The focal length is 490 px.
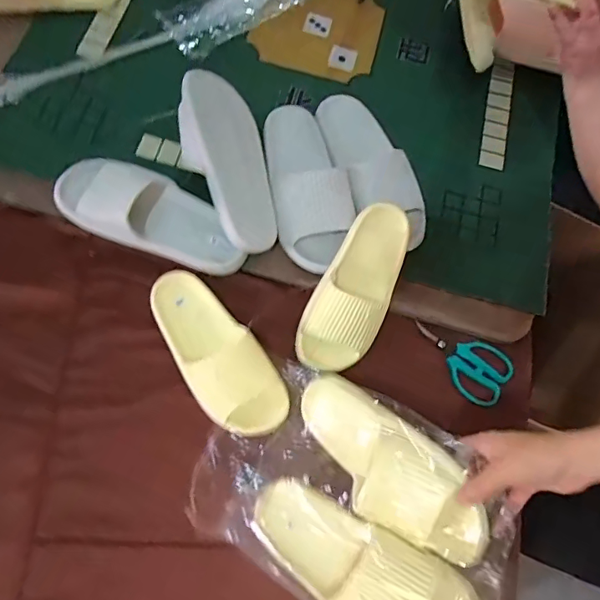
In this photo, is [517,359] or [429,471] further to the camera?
[517,359]

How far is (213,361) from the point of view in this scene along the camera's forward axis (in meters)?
0.623

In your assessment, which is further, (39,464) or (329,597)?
(39,464)

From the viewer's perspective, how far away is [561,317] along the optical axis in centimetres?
98.6

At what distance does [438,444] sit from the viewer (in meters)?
0.521

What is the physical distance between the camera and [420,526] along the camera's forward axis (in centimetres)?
50.3

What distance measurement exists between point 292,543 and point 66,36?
0.838 metres

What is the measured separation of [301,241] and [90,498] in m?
0.422

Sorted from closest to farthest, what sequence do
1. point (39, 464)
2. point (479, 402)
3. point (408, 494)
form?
point (408, 494) < point (39, 464) < point (479, 402)

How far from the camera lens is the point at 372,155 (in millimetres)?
732

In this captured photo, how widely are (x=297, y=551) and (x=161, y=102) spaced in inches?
25.60

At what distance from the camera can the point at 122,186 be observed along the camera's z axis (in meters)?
0.676

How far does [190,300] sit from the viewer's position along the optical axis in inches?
25.57

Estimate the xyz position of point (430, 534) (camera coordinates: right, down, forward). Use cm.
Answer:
(13.2, 23.7, 49.9)

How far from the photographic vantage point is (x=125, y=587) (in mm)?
638

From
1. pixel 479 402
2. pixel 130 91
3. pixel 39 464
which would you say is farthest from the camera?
pixel 130 91

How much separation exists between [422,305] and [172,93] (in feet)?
1.624

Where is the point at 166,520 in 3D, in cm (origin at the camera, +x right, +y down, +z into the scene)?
(-16.3, 26.9, 59.7)

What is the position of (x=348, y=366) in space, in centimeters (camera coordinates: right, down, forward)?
(6.5, 9.1, 67.5)

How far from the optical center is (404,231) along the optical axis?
68.8 cm

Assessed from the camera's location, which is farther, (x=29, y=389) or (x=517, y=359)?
(x=517, y=359)

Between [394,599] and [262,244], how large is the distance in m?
0.440

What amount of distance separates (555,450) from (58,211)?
0.671m
